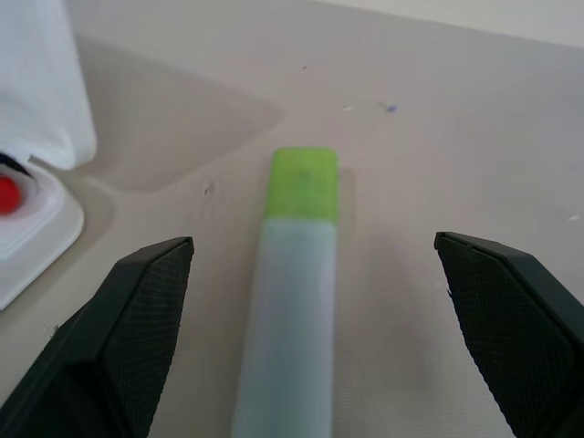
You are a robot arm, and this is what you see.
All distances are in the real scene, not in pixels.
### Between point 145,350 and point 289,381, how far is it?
~0.05 metres

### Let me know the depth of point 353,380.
It's 0.11 metres away.

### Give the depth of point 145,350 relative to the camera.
0.07 metres or so.

